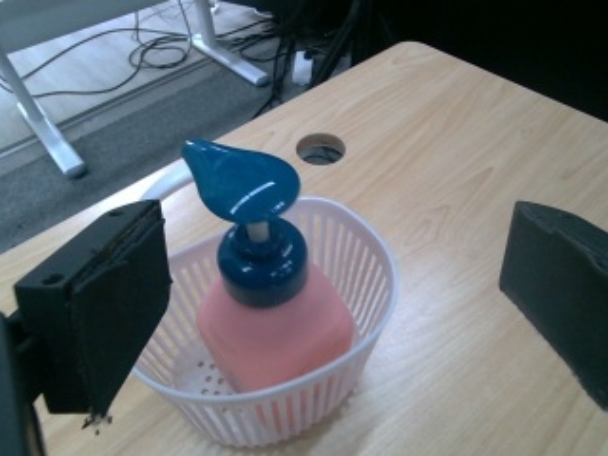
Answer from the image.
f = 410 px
(1) please estimate depth for the small white plastic basket at column 354, row 285
Report lengths in centimetres. Reply in plain English.
Solution: About 25.0 centimeters.
(2) please estimate depth for point column 219, row 185
Report lengths in centimetres. Reply in plain English.
Solution: About 13.7 centimeters.
(3) please estimate depth for point column 25, row 173
Report lengths in centimetres. Reply in plain English.
Solution: About 135.3 centimeters.
